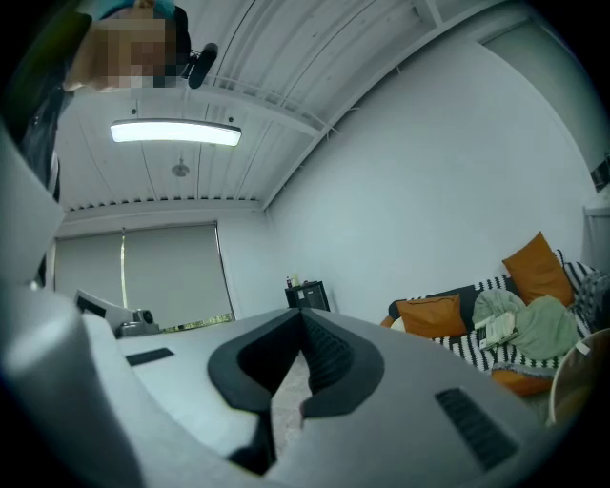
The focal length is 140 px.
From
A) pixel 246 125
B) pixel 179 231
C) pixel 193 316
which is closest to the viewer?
pixel 246 125

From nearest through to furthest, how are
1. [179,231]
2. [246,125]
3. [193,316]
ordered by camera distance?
[246,125], [193,316], [179,231]

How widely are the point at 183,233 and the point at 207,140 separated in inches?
72.52

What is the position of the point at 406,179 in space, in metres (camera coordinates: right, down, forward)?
(0.920, -0.522, 1.076)

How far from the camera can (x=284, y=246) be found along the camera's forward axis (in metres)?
2.657

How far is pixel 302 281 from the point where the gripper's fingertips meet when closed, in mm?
2319

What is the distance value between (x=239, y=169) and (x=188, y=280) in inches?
77.92

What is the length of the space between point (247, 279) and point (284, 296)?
2.511ft

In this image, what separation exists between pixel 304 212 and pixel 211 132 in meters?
1.550

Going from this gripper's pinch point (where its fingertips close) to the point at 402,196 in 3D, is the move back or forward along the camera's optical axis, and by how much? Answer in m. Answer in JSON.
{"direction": "forward", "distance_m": 1.019}

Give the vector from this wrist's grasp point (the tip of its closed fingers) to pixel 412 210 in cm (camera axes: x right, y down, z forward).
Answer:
(95.6, -29.7, 96.8)

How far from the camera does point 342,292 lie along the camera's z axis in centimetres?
172.2

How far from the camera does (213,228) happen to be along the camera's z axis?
246.6 cm

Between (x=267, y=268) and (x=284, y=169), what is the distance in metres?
1.762

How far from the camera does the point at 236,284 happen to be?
2216mm

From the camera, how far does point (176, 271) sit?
188.4 cm

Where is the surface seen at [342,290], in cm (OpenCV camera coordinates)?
(49.1, 65.7, 171.9)

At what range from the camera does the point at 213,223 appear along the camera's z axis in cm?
247.9

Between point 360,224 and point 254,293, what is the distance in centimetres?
200.6

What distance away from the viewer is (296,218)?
2306 mm

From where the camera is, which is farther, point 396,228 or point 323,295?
point 323,295

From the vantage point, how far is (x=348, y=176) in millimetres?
1538

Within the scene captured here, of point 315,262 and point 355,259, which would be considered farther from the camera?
point 315,262

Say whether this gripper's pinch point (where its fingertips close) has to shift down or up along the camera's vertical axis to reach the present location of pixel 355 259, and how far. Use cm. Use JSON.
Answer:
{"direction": "down", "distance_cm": 19.2}

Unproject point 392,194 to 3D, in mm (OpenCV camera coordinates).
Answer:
(832, -405, 1200)

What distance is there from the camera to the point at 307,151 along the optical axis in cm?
177.7

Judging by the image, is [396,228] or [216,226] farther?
[216,226]
